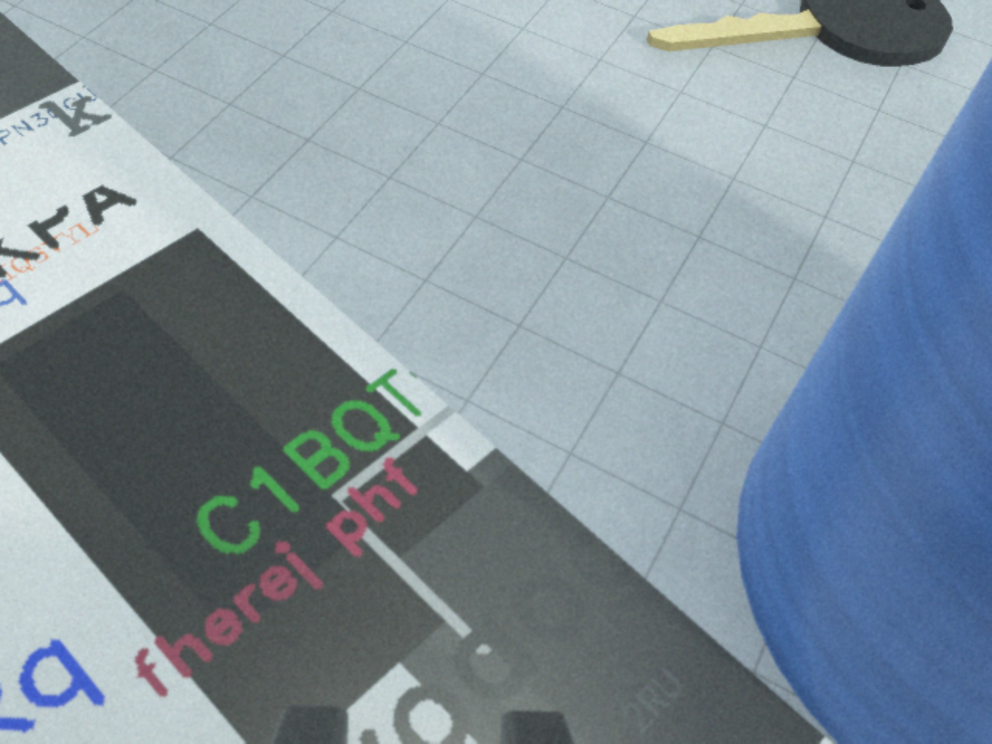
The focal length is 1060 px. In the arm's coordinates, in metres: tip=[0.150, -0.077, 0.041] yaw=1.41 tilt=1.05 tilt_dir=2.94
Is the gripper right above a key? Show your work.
Key: at (834, 27)
Going straight down, the gripper lands at: (422, 733)
Error right in the picture ≈ 0.077 m
Error up in the picture ≈ 0.137 m
Picture right, in the arm's axes = (cos(yaw), sin(yaw)) = (cos(1.41), sin(1.41)) = (0.160, 0.987)
Picture up, in the arm's axes = (-sin(yaw), cos(yaw)) = (-0.987, 0.160)
Move = error right * picture right + error up * picture up = 0.077 * (0.160, 0.987) + 0.137 * (-0.987, 0.160) = (-0.123, 0.098) m
New position = tip + move = (0.150, -0.077) + (-0.123, 0.098) = (0.027, 0.021) m
Length of the move = sqrt((-0.123)^2 + 0.098^2) = 0.157 m
Lined up (within 0.02 m)? 0.157 >= 0.02, so no
